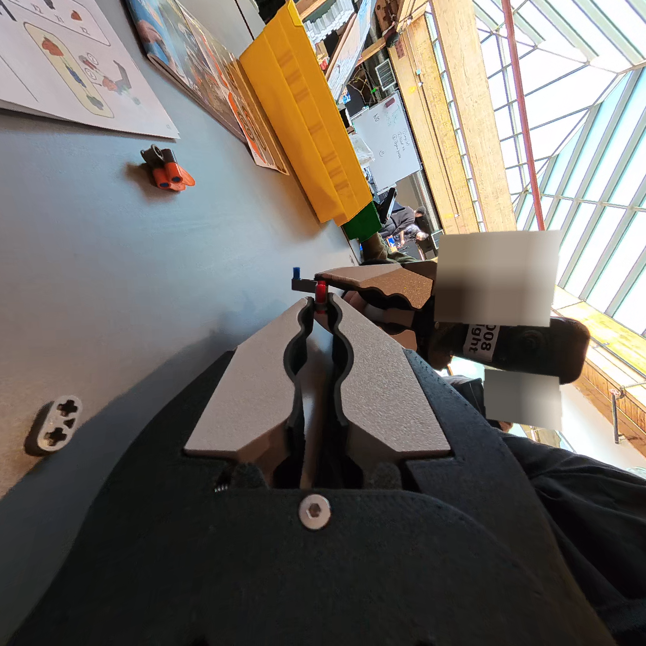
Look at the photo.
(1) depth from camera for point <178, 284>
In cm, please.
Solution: 14.1 cm
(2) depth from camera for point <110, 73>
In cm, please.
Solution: 14.9 cm
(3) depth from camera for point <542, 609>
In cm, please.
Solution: 3.9 cm
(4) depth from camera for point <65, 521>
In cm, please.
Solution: 7.5 cm
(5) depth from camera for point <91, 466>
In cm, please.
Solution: 8.3 cm
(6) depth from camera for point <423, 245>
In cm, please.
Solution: 472.5 cm
